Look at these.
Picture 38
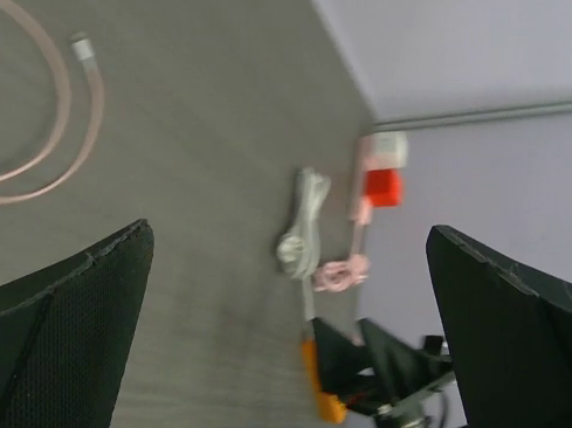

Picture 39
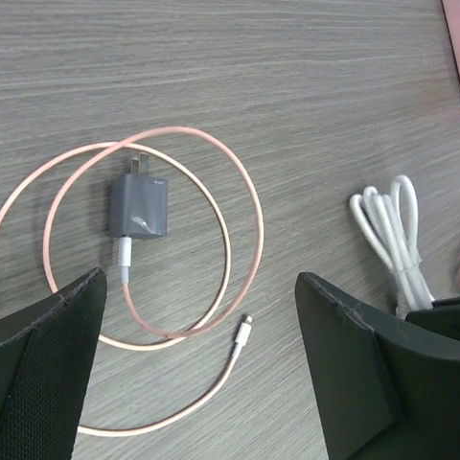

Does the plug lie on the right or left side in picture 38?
right
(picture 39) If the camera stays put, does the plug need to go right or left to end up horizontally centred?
right
